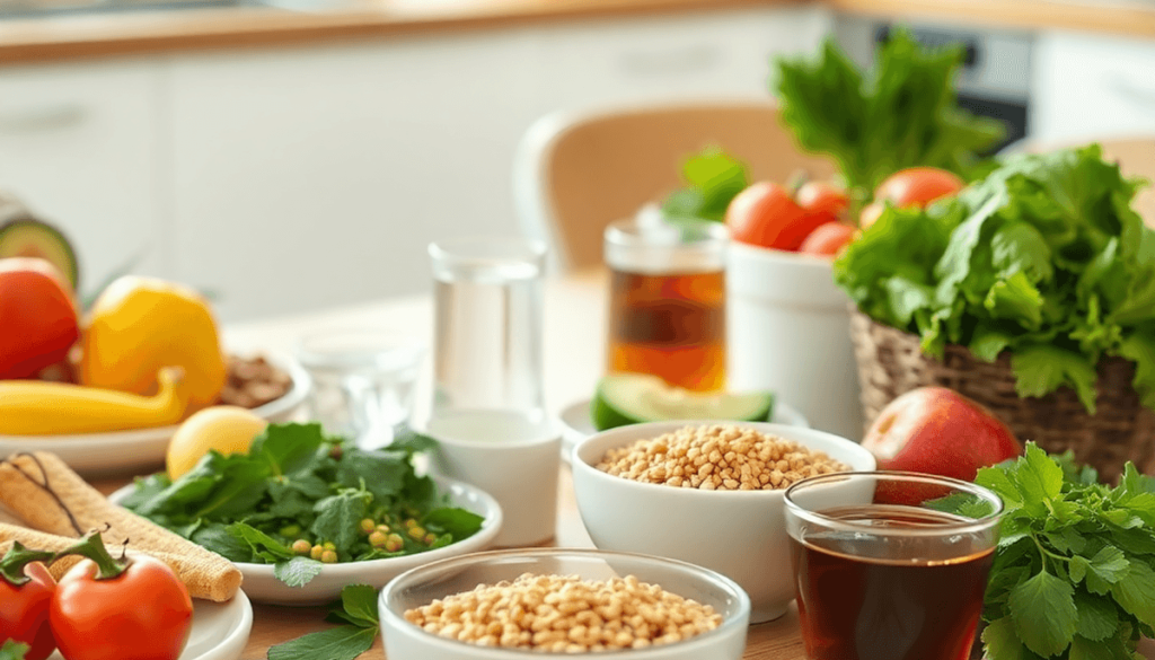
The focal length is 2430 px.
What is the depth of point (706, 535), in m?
1.109
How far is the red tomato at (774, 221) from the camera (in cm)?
148.0
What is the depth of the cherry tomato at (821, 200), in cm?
151.2
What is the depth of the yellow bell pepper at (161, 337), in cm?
137.9
